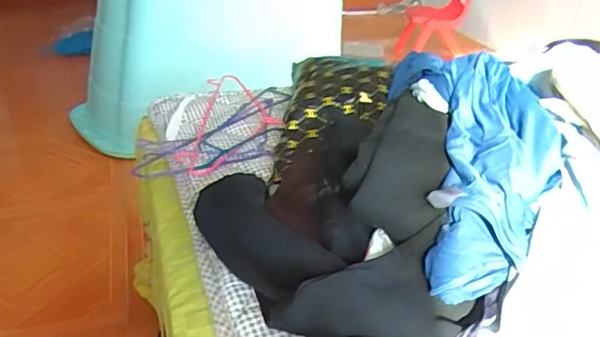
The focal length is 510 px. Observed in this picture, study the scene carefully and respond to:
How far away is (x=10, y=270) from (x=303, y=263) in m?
0.993

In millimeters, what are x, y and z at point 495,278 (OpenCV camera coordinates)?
(181, 102, 473)

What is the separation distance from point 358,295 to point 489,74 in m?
0.333

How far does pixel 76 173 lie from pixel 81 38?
0.853 m

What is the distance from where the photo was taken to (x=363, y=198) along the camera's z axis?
1.745 feet

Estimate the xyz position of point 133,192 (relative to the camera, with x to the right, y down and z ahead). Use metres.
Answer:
(-0.463, 0.067, 1.425)

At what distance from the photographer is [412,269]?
0.514m

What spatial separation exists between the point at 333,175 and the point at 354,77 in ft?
0.897

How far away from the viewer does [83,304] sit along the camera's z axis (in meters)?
1.133

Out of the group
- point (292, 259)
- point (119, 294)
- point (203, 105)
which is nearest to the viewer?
point (292, 259)

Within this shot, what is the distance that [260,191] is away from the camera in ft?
2.119

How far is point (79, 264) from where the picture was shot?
4.003 ft

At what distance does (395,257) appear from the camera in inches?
20.91

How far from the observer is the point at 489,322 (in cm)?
45.7

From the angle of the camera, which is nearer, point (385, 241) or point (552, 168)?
point (552, 168)

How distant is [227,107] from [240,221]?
444mm

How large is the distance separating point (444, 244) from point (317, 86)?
46.4 centimetres

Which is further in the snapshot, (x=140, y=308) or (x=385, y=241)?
(x=140, y=308)

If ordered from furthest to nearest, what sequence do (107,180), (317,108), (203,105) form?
(107,180)
(203,105)
(317,108)

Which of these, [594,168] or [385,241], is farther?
[385,241]

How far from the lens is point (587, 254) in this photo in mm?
432

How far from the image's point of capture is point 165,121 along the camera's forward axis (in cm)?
100.6

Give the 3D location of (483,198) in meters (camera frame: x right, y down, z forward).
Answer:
(0.164, 0.026, 0.457)
